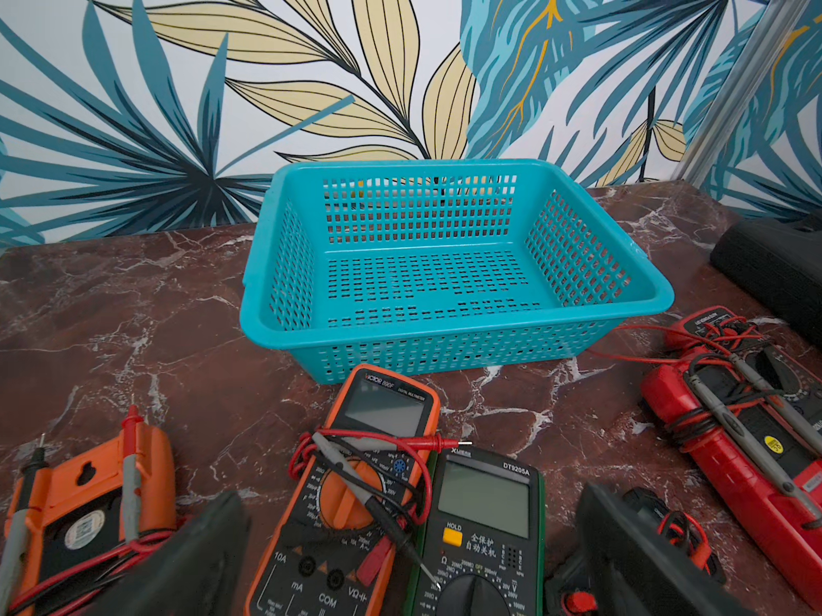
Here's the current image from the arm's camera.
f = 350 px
Operator: How far ahead of the fingertips is the teal basket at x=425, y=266, measured along the gripper's pointing direction?
Robot: The teal basket: 369 millimetres.
Operator: Estimate the left/right move needed to align the gripper with the teal basket.
Robot: About 18 millimetres right, I think.
Operator: Horizontal and vertical move so the jaws point at the smooth orange multimeter at x=326, y=535?
Robot: Just 53 millimetres left and 127 millimetres down.
